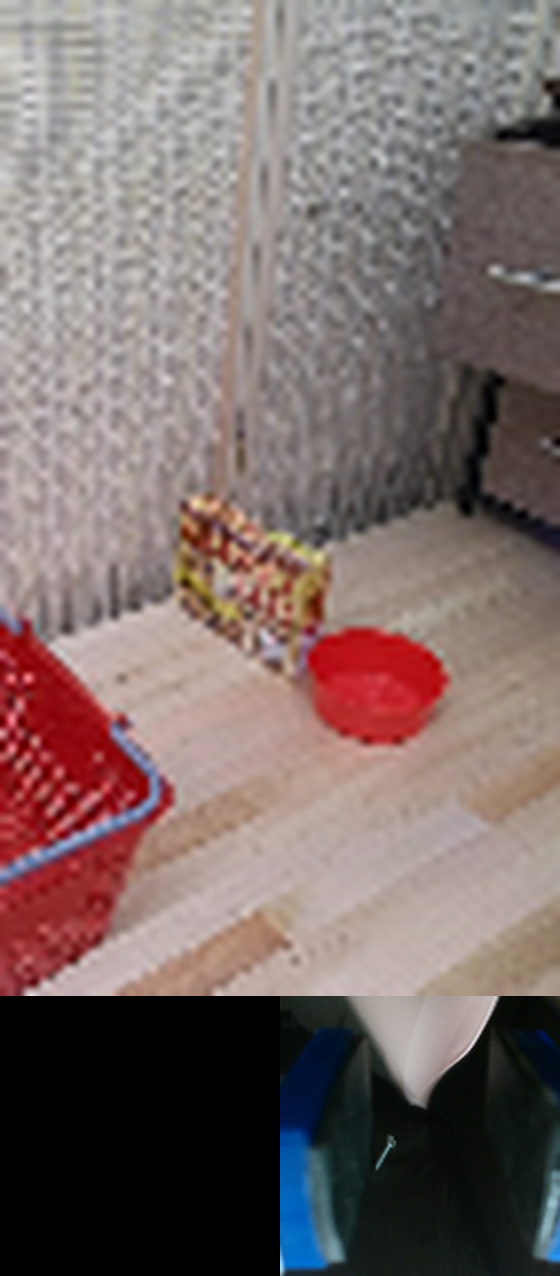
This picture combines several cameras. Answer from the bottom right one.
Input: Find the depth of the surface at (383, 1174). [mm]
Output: 208 millimeters
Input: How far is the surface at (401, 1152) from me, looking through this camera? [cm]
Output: 23.1 centimeters
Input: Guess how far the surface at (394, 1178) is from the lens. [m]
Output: 0.212 meters
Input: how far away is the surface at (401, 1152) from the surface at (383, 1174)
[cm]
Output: 2.9 centimeters
